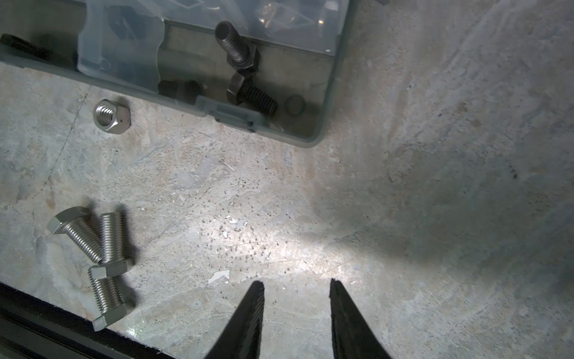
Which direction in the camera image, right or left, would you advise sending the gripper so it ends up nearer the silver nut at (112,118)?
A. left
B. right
A

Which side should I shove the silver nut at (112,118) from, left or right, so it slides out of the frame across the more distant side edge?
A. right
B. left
B

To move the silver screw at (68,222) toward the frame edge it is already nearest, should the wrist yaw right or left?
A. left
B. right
B

